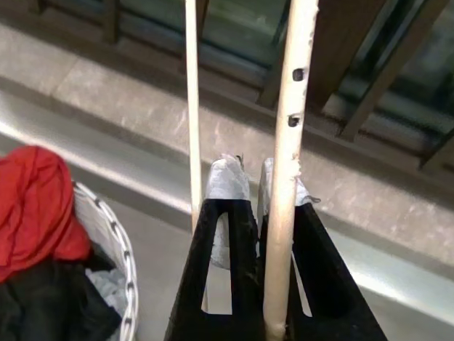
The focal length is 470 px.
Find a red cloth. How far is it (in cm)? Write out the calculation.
Location: (34, 231)
Edge pixels: (11, 152), (39, 261)
Size in pixels = sqrt((39 - 11)^2 + (261 - 152)^2) = 113 px
True size ≈ 13.0 cm
Distance = focal length * true size / size in pixels = 470 * 13.0 / 113 = 54.1 cm
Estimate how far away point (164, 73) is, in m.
0.72
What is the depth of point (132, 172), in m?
0.87
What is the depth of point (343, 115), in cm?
71.9
